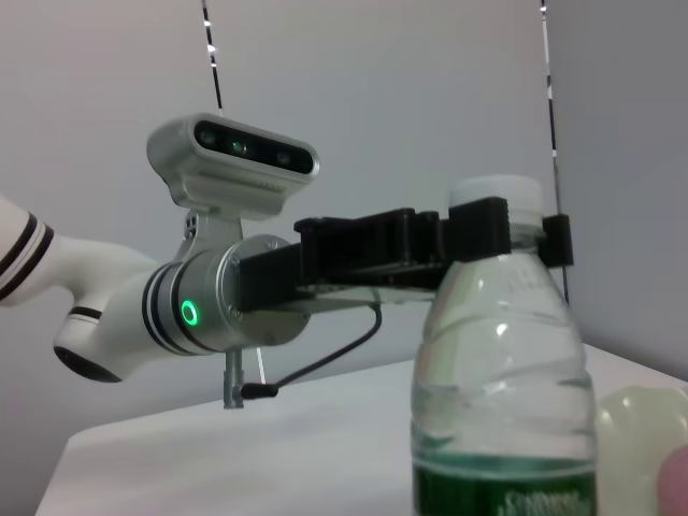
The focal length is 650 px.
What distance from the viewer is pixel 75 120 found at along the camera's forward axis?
2.282 feet

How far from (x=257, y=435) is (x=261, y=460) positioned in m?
0.059

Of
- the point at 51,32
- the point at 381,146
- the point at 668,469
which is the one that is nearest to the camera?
the point at 668,469

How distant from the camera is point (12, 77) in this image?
2.218 ft

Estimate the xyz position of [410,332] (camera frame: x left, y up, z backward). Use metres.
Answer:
(-0.074, -0.093, -0.822)

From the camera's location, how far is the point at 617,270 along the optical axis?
2.438 feet

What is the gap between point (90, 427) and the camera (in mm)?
734

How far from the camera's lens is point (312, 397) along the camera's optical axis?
0.717 m

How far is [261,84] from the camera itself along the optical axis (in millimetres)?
736

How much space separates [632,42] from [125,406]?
66.6cm

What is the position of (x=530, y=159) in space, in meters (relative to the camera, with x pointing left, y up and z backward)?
(-0.224, 0.125, -0.819)

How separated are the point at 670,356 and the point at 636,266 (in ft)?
0.327

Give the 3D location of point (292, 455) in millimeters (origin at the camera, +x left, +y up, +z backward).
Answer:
(51, -172, -575)

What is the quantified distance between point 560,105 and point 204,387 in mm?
544

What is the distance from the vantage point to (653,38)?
2.054ft

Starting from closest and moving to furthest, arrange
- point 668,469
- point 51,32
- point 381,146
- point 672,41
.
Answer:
1. point 668,469
2. point 672,41
3. point 51,32
4. point 381,146

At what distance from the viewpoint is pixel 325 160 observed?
76.3cm

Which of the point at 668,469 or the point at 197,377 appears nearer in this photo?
the point at 668,469

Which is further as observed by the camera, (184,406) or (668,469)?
(184,406)

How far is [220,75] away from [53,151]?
195 mm

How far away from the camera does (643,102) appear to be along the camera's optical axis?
0.653 metres

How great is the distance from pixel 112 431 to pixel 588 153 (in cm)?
61.1
